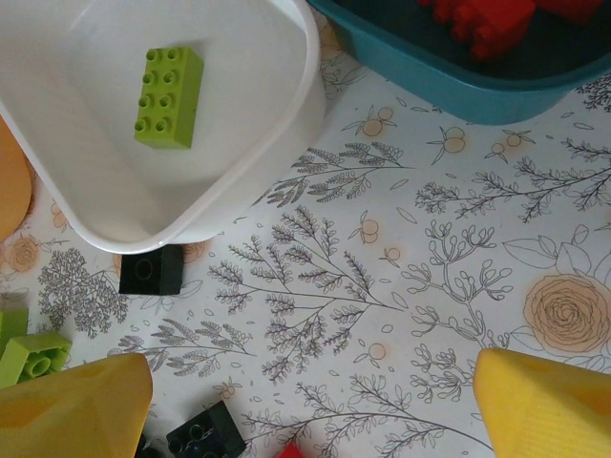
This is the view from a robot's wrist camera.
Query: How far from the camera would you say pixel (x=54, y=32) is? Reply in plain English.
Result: Pixel (x=54, y=32) has a depth from the camera of 284 millimetres.
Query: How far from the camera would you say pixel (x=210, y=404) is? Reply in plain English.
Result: Pixel (x=210, y=404) has a depth from the camera of 229 millimetres.
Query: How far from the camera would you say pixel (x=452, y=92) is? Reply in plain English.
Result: Pixel (x=452, y=92) has a depth from the camera of 169 millimetres.
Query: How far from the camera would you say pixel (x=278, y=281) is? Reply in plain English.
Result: Pixel (x=278, y=281) has a depth from the camera of 227 millimetres.
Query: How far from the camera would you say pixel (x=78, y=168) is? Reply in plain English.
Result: Pixel (x=78, y=168) has a depth from the camera of 226 millimetres.
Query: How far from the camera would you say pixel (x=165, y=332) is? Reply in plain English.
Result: Pixel (x=165, y=332) has a depth from the camera of 244 millimetres.
